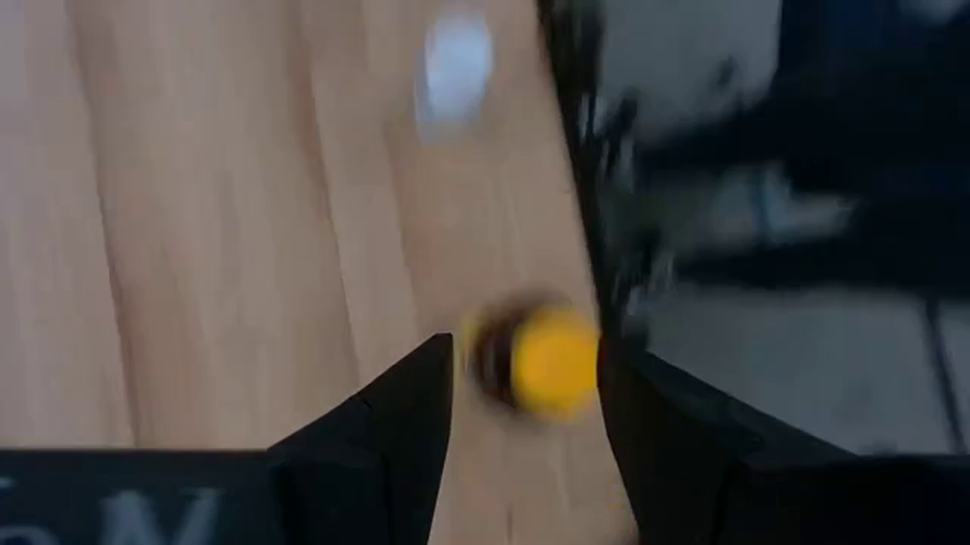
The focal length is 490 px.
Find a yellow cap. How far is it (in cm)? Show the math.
Pixel: (556, 338)
Edges: (550, 416), (558, 307)
Size in the image = √((558 - 550)² + (416 - 307)²) = 109 px
Actual size ≈ 5.5 cm
Distance = focal length · actual size / size in the image = 490 · 5.5 / 109 = 24.7 cm
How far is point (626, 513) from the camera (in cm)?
40.0
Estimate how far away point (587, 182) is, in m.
0.423
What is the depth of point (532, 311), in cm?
27.2
